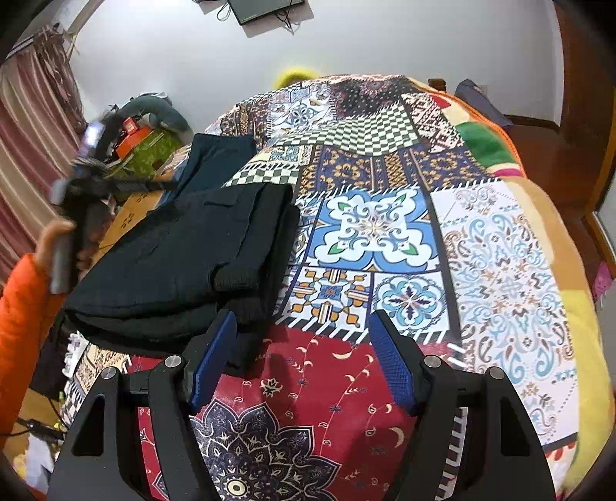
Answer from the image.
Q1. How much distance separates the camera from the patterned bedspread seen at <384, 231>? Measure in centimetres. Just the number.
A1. 24.6

